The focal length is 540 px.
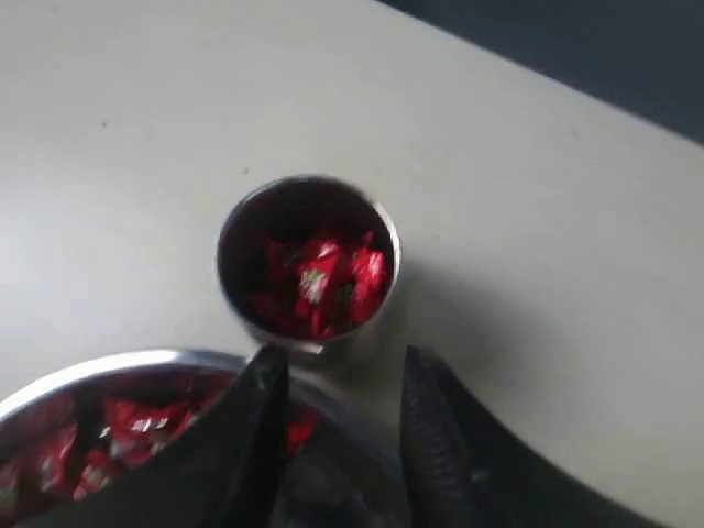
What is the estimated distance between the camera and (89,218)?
0.28m

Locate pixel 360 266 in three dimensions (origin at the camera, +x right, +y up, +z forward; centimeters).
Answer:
(0.4, -1.0, 20.8)

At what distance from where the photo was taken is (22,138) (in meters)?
0.30

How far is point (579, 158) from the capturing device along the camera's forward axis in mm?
273

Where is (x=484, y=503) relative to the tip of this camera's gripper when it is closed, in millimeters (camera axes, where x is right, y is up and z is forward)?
(16, 1, -56)

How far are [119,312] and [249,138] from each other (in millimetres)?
111

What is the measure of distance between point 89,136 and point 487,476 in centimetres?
29.4

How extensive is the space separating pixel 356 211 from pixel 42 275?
6.87 inches

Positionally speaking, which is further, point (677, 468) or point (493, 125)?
point (493, 125)

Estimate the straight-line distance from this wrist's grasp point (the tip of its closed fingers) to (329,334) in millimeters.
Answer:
87

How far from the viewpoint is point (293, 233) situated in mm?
224

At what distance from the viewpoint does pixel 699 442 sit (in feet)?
0.73

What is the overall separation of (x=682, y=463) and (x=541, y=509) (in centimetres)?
20.4

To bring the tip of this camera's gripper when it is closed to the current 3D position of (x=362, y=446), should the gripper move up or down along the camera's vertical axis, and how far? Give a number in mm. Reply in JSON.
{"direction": "down", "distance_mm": 44}

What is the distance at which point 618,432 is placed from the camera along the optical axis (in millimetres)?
228

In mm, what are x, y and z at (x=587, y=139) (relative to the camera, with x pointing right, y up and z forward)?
(120, 52, 277)

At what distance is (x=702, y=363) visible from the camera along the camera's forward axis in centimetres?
23.4

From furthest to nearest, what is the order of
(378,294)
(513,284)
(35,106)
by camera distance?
(35,106) → (513,284) → (378,294)

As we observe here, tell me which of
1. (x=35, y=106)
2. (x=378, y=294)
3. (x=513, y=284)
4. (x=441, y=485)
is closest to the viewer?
(x=441, y=485)

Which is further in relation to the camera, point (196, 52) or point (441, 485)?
point (196, 52)

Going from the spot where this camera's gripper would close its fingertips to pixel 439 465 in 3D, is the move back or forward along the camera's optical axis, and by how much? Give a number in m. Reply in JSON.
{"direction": "back", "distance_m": 0.036}

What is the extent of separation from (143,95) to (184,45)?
39 millimetres

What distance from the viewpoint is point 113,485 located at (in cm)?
6.6

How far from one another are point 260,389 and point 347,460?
14.8 centimetres

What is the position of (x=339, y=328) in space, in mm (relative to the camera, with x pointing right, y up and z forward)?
(-4, -34, 209)

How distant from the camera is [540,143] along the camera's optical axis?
27.8cm

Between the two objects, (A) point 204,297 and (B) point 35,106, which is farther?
(B) point 35,106
